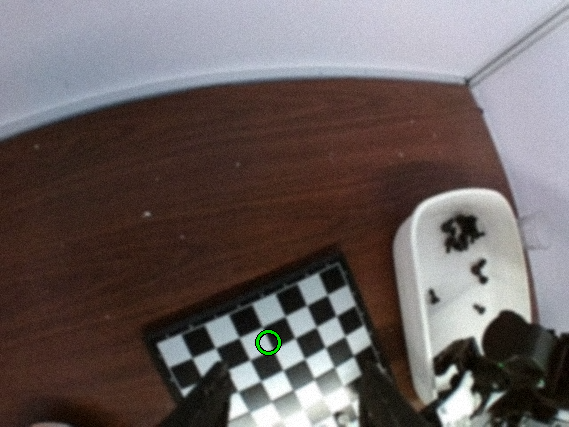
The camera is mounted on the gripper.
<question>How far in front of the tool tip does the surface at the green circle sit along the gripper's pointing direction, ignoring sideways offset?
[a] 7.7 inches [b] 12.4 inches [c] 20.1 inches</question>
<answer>a</answer>
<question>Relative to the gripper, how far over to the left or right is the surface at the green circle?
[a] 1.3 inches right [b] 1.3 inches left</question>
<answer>b</answer>
